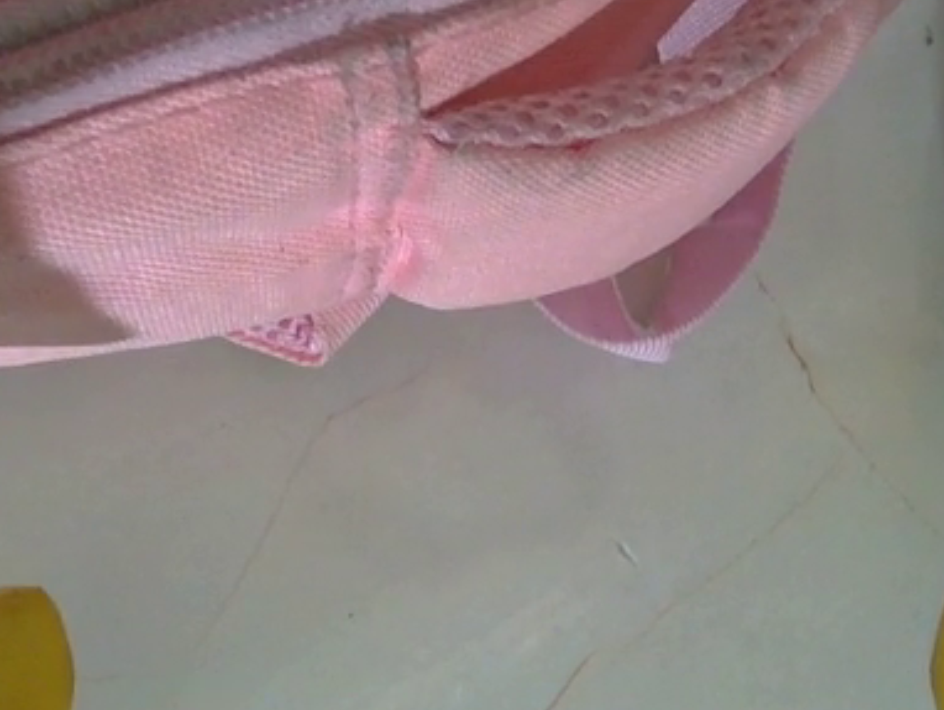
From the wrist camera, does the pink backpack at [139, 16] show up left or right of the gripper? Left
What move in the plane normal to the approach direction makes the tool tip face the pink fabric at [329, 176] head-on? 1.8 cm left, 3.7 cm up
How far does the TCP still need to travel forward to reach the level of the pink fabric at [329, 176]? 2.6 cm
